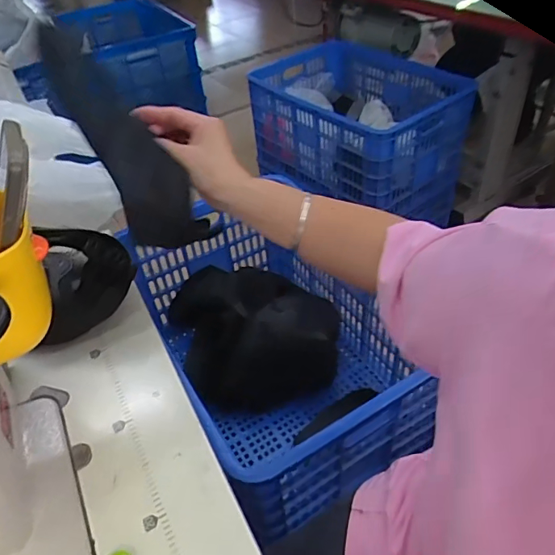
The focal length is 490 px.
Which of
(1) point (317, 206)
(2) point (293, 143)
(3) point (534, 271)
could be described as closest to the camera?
(3) point (534, 271)

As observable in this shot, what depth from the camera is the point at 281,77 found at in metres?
1.564

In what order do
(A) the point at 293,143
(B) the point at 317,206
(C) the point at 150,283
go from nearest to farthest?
1. (B) the point at 317,206
2. (C) the point at 150,283
3. (A) the point at 293,143

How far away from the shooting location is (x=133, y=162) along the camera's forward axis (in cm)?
40.9

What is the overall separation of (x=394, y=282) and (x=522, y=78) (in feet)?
4.075

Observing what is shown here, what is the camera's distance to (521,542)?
10.08 inches

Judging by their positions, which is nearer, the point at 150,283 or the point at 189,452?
the point at 189,452

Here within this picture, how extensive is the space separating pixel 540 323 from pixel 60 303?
44.4 cm

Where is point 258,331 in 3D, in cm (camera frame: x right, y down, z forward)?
(-3.8, 10.7, 96.9)

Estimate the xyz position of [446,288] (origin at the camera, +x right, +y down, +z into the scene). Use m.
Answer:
(0.110, 0.007, 0.315)

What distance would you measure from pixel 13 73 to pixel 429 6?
117.2cm

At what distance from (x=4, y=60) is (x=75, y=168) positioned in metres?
1.024

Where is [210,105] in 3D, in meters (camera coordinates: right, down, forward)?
(-0.375, -0.970, 2.735)

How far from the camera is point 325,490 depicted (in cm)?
73.9

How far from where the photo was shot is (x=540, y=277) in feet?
0.802

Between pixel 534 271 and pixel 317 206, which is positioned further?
pixel 317 206

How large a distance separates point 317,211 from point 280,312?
0.553 meters

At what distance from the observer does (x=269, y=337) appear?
0.955 metres

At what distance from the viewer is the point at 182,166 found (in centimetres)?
46.2

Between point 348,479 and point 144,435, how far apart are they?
0.415 meters

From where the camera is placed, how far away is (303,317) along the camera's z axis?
1.009m

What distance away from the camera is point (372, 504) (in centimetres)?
53.4

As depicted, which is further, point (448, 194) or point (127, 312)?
point (448, 194)
